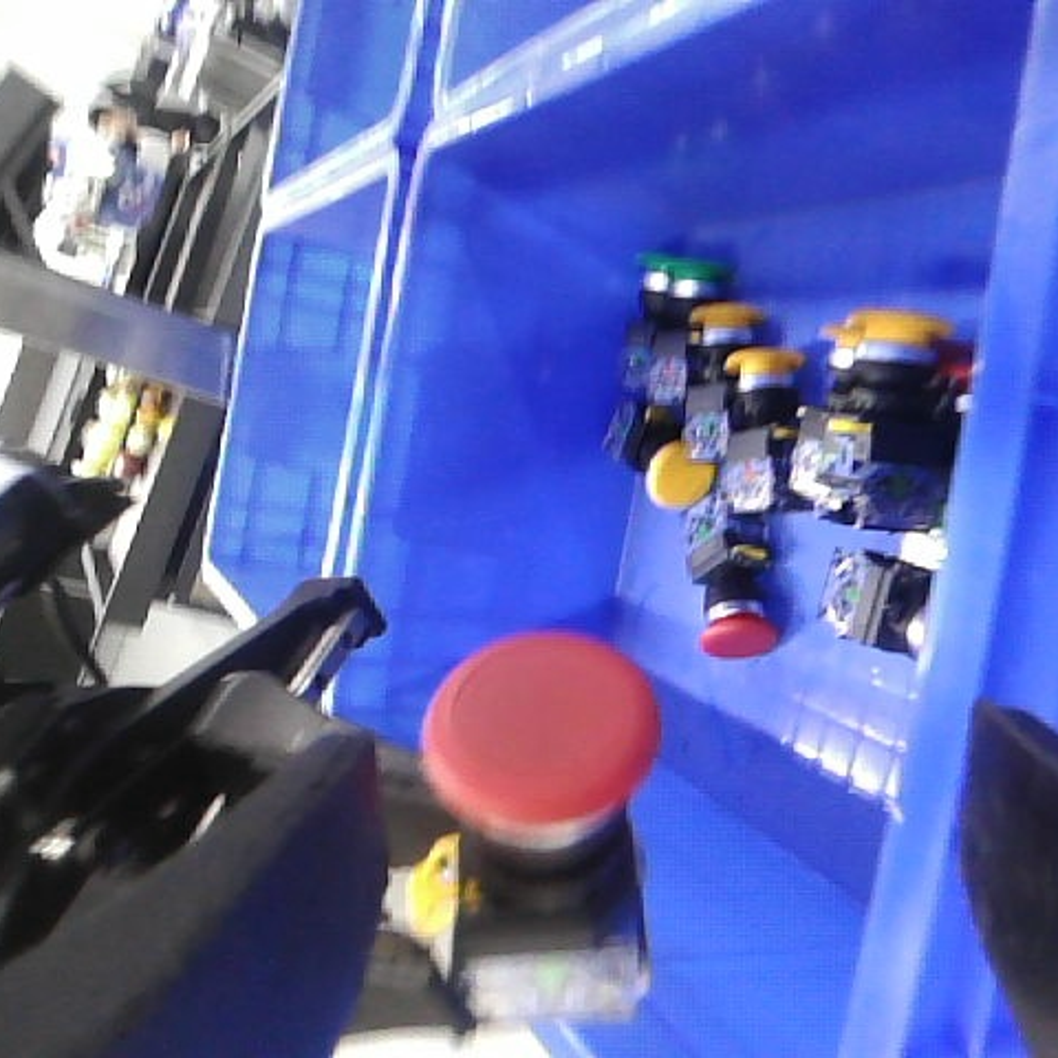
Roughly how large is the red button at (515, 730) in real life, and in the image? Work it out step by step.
Real size ≈ 3.8 cm
Endpoints: (424, 730), (657, 730)
Size in pixels = 657 − 424 = 233 px
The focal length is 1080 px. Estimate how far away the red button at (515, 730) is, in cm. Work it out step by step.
Depth = focal length × real size ÷ size in pixels = 1080 × 3.8 ÷ 233 = 17.6 cm
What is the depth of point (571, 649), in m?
0.188
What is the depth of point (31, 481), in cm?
24.2
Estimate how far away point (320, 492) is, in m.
1.053
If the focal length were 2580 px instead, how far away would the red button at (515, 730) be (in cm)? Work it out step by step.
Depth = focal length × real size ÷ size in pixels = 2580 × 3.8 ÷ 233 = 42.1 cm
